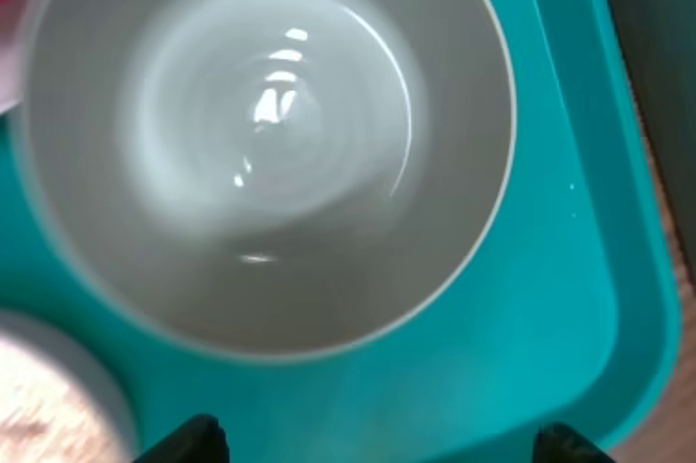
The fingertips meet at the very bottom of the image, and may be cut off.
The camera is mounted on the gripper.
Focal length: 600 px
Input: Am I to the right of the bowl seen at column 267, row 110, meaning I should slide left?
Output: yes
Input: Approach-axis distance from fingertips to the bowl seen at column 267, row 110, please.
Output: 11.4 centimetres
